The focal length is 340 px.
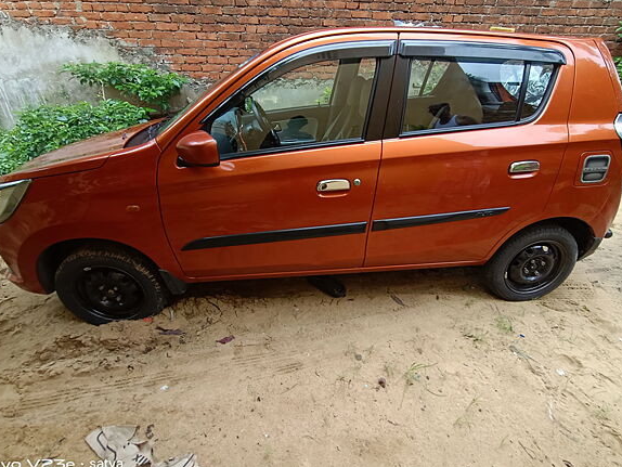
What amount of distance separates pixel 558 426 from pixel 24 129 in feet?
19.4

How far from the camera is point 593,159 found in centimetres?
194

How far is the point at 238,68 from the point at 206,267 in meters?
1.17

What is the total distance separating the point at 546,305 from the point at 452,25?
4.12m

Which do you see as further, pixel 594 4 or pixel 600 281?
pixel 594 4

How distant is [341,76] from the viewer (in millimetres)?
2030

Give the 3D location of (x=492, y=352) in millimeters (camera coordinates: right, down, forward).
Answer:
(1117, 732, 2065)

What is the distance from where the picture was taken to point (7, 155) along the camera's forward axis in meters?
4.21

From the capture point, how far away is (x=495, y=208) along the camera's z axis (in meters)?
2.02

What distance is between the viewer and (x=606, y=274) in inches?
109

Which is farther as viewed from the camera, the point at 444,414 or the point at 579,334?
the point at 579,334

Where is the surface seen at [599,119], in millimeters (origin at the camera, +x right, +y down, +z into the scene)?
(1663, -656, 1903)

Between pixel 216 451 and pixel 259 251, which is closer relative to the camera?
pixel 216 451

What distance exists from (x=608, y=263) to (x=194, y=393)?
11.3 ft

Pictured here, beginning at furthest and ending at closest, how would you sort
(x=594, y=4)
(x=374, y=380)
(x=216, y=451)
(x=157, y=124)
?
(x=594, y=4), (x=157, y=124), (x=374, y=380), (x=216, y=451)

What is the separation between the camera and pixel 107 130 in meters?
4.10

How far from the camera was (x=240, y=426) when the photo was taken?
5.59 feet

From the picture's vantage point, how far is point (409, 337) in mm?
2180

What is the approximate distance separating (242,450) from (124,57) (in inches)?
209

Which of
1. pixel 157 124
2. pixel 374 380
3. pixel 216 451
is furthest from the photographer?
pixel 157 124

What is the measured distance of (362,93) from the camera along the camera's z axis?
6.25 ft

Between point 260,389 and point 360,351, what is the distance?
2.08ft

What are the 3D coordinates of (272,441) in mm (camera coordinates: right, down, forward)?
(-183, 995, 1632)
